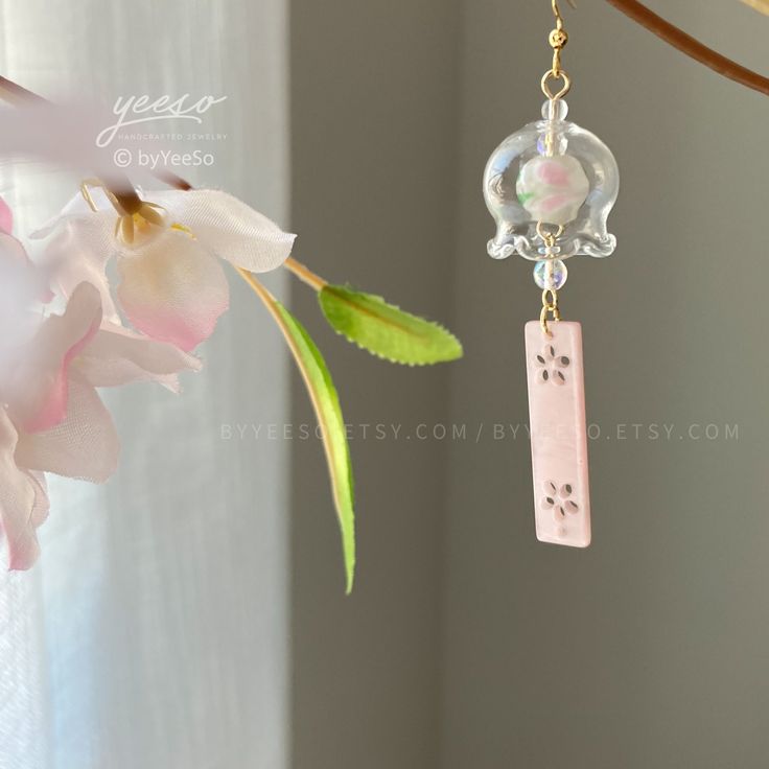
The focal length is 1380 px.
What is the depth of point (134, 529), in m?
0.24
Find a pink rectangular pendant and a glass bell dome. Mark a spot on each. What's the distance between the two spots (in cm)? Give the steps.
Pink rectangular pendant: pixel (559, 434), depth: about 18.0 cm
Glass bell dome: pixel (551, 191), depth: about 16.7 cm
Difference across the image: about 3.0 cm
Depth difference = 18.0 - 16.7 = 1.3 cm
Total distance = sqrt(difference across the image^2 + depth difference^2) = sqrt(3.0^2 + 1.3^2) = 3.3 cm
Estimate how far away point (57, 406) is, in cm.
12.3
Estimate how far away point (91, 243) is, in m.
0.13
